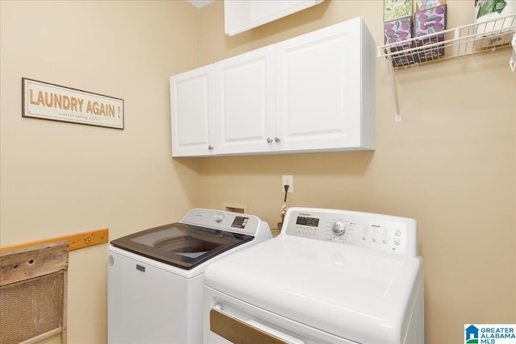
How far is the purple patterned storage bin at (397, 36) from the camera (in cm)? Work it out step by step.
Edge pixels: (397, 19), (400, 66)
True size ≈ 22.7 cm
Apparent size = √((400 − 397)² + (66 − 19)²) = 47 px
Focal length ≈ 270 px
Distance from the camera = focal length × true size ÷ apparent size = 270 × 22.7 ÷ 47 = 130.4 cm
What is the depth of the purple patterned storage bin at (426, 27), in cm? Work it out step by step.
Edge pixels: (429, 7), (428, 61)
True size ≈ 24.1 cm
Apparent size = √((429 − 428)² + (61 − 7)²) = 54 px
Distance from the camera = focal length × true size ÷ apparent size = 270 × 24.1 ÷ 54 = 120.5 cm
